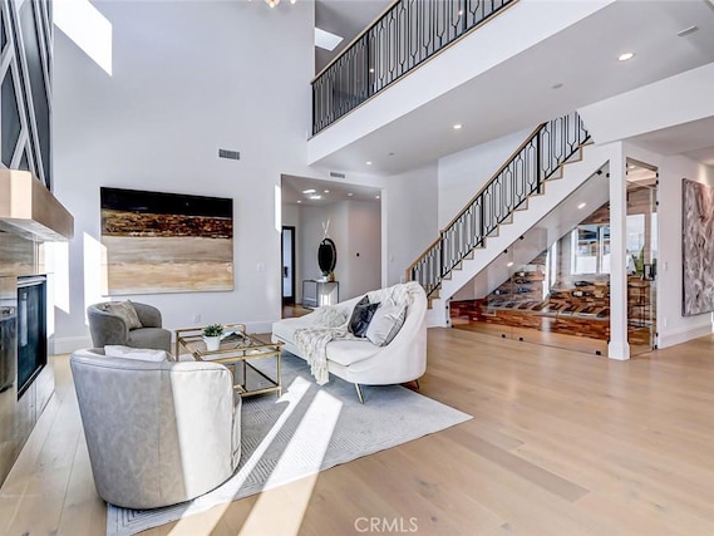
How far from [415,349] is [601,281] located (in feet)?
11.8

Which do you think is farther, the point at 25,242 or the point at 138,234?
the point at 138,234

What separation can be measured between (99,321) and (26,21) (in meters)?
2.54

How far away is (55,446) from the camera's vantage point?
2.49 meters

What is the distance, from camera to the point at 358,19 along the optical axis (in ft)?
25.5

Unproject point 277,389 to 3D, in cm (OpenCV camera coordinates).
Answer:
(-70, 107, 332)

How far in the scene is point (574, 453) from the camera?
7.91 feet

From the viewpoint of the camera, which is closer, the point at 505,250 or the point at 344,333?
the point at 344,333

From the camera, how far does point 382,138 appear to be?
5.46 meters

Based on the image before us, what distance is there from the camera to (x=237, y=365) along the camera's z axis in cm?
396

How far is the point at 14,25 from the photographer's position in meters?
2.49

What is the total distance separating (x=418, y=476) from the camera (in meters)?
2.15

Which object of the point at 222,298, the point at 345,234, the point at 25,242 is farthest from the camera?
the point at 345,234

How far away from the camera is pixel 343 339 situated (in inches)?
147

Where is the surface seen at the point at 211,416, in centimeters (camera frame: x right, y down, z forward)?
(-74, 75, 190)

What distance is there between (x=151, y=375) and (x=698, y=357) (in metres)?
6.04

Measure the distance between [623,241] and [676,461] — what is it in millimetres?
3061

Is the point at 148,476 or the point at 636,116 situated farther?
the point at 636,116

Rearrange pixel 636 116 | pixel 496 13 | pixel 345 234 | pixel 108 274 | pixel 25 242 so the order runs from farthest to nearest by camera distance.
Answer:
pixel 345 234, pixel 108 274, pixel 636 116, pixel 496 13, pixel 25 242

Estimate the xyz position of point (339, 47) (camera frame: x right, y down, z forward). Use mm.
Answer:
(-419, -5102, 8763)

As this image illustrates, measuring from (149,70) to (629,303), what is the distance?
7332mm

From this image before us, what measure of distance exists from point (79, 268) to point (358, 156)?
437 centimetres

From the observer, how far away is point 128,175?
209 inches
